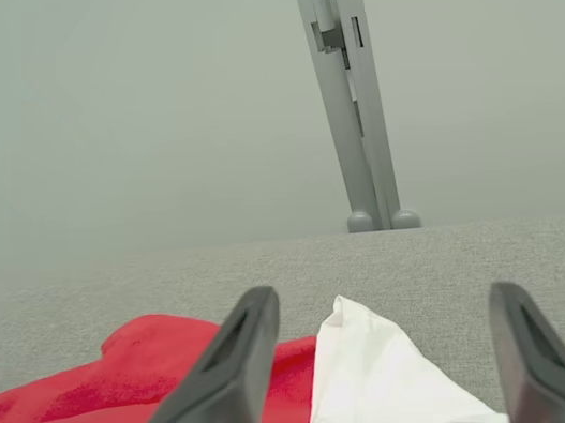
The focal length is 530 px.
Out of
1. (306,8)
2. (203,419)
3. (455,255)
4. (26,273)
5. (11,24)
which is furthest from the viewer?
(11,24)

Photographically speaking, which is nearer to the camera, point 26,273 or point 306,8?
point 26,273

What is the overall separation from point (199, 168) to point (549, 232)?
1.863 ft

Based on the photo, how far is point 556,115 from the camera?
24.09 inches

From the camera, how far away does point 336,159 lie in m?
0.753

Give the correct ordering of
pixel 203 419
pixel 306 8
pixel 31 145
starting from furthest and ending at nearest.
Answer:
pixel 31 145
pixel 306 8
pixel 203 419

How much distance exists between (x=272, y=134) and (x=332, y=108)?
0.097 meters

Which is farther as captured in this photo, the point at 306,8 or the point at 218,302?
the point at 306,8

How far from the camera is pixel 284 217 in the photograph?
2.714ft

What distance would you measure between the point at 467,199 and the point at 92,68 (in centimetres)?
55.7

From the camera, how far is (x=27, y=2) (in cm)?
79.4

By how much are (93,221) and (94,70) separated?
26.1 centimetres

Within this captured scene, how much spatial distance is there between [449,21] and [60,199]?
0.681 m

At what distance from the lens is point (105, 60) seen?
79.7 cm

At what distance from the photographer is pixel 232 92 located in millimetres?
759

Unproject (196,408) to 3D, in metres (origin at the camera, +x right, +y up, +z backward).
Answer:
(-0.013, -0.030, -0.080)

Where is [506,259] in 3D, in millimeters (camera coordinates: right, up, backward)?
(153, -33, -346)

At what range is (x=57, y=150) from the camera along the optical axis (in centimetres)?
89.8

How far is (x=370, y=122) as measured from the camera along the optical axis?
0.701 meters

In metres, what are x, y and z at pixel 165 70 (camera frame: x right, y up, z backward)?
(-0.156, 0.192, -0.776)

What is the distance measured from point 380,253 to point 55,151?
66.8cm

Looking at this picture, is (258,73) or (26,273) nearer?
(26,273)

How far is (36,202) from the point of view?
966 millimetres
